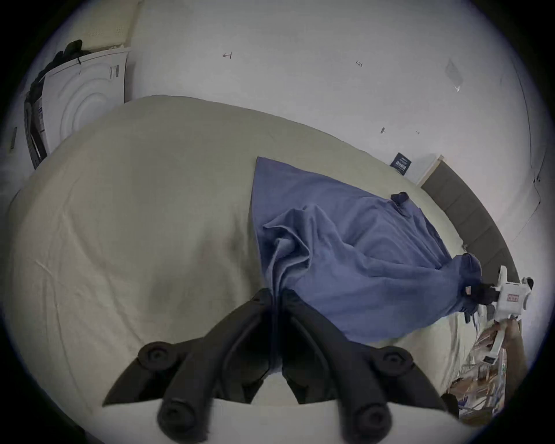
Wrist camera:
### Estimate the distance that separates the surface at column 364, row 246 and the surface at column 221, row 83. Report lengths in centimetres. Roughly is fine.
That's roughly 97cm.

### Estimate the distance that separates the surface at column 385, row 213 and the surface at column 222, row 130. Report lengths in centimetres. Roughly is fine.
That's roughly 48cm.

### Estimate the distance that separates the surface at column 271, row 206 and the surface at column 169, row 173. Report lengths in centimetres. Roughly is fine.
That's roughly 19cm.

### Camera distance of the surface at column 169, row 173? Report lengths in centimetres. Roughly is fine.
About 23cm.

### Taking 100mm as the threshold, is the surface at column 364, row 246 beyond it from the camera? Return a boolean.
true

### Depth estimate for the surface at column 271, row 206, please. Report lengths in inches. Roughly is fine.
Roughly 10in.

